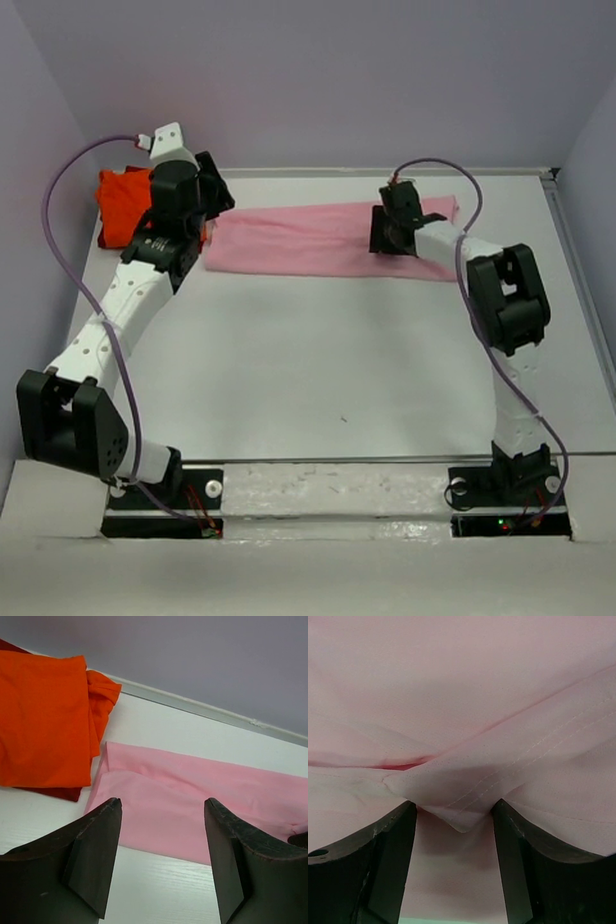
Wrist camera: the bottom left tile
What left-right shift would put the TCP in line with the orange t-shirt at [24, 712]?
Left by 0.203 metres.
Ignoring left-right and up-down, how far ahead of the fingers along the tool axis is the orange t-shirt at [24, 712]?
About 0.208 metres.
